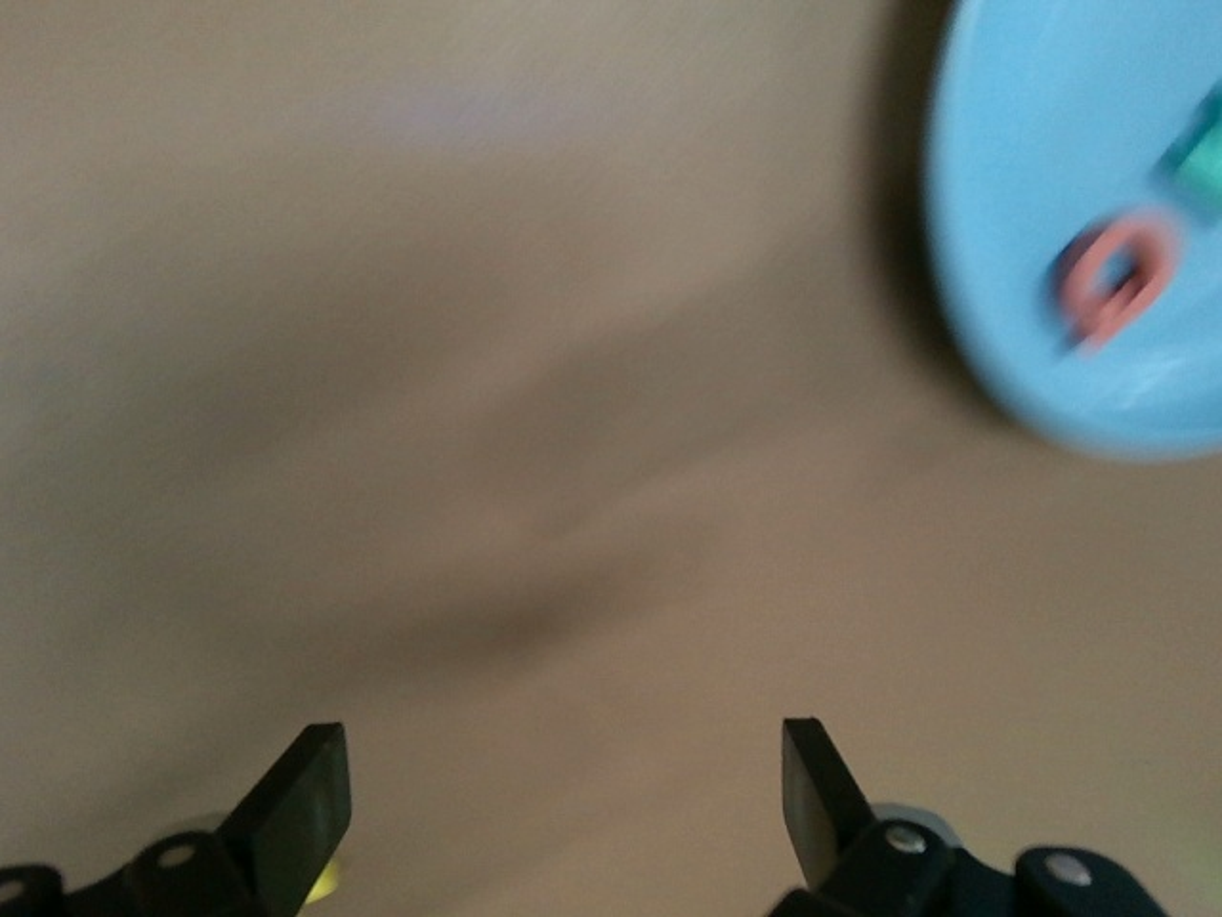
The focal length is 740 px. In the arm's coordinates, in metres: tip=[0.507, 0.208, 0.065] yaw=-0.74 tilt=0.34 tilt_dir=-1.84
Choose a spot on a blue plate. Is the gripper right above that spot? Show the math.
Blue plate: at (1072, 104)
Going straight down, the gripper lands at: (540, 564)
Error right in the image ≈ 0.147 m
Error up in the image ≈ 0.128 m
Image right, in the arm's axes = (cos(yaw), sin(yaw)) = (cos(-0.74), sin(-0.74)) = (0.738, -0.674)
Image up, in the arm's axes = (-sin(yaw), cos(yaw)) = (0.674, 0.738)
Move = error right · image right + error up · image up = 0.147 · (0.738, -0.674) + 0.128 · (0.674, 0.738) = (0.195, -0.005) m
Goal = tip + move = (0.507, 0.208) + (0.195, -0.005) = (0.702, 0.203) m
Distance to move = √(0.195² + (-0.005)²) = 0.195 m
Lined up (within 0.02 m)? 0.195 ≥ 0.02, so no
